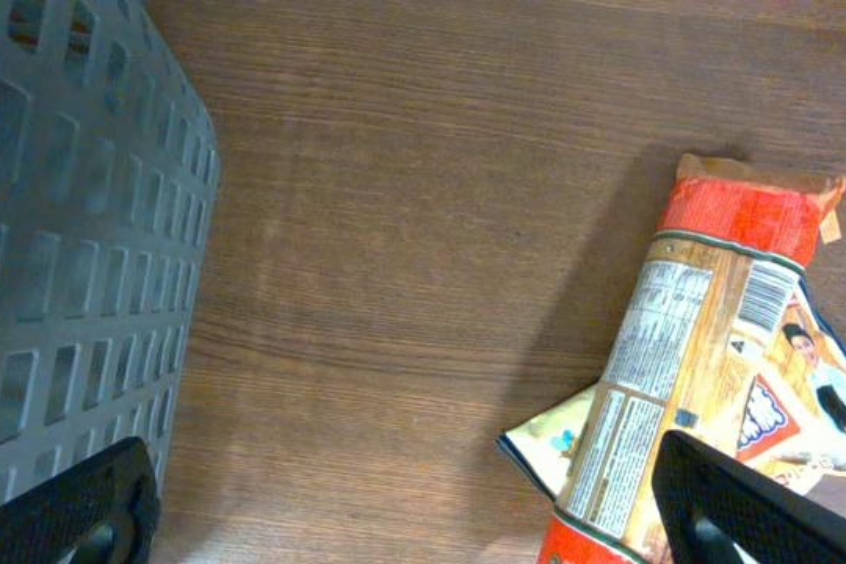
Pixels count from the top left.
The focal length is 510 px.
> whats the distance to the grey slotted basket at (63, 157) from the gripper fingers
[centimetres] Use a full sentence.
The straight-line distance between the gripper tips and the grey slotted basket at (63, 157) is 16.5 centimetres.
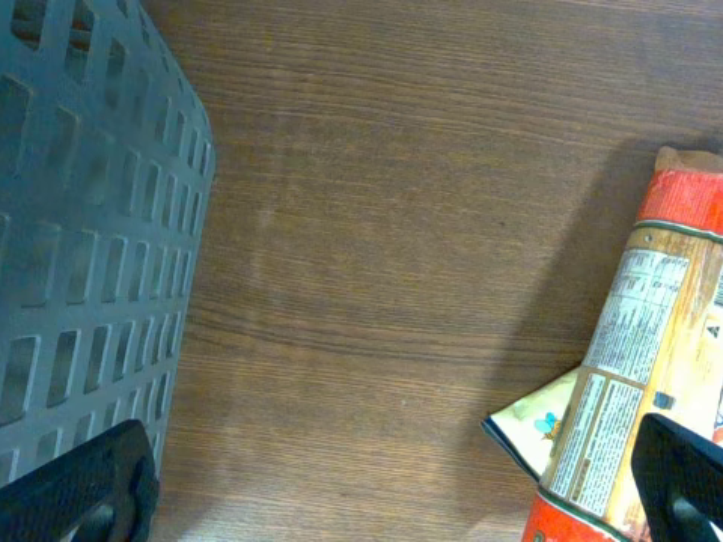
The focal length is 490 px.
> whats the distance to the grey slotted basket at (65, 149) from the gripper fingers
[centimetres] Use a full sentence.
The straight-line distance between the gripper tips and the grey slotted basket at (65, 149) is 16.6 centimetres.
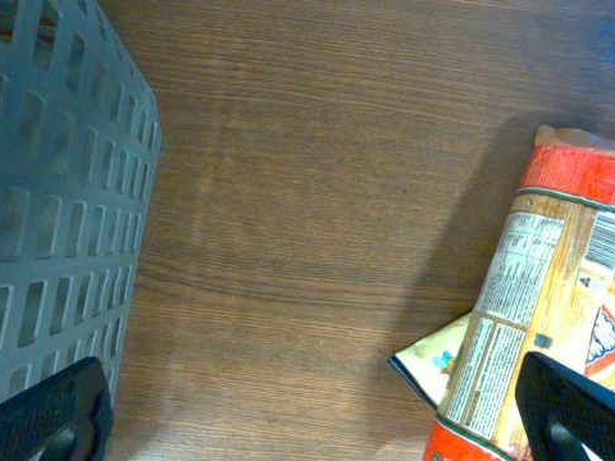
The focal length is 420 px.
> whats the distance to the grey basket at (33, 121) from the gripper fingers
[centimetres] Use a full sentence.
The straight-line distance between the gripper tips and the grey basket at (33, 121) is 15.3 centimetres.
